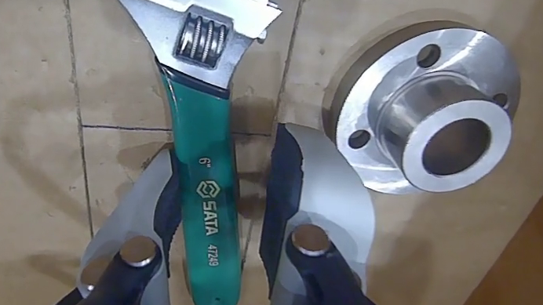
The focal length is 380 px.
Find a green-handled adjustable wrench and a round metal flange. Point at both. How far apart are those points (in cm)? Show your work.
Green-handled adjustable wrench: pixel (198, 25), depth ~ 9.4 cm
Round metal flange: pixel (421, 111), depth ~ 9.6 cm
Difference across the image ~ 6.1 cm
Depth difference = 9.6 - 9.4 = 0.2 cm
Total distance = sqrt(difference across the image**2 + depth difference**2) = sqrt(6.1**2 + 0.2**2) = 6.1 cm
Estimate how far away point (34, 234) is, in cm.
13.8
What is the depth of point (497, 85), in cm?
10.5
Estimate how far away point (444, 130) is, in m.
0.101
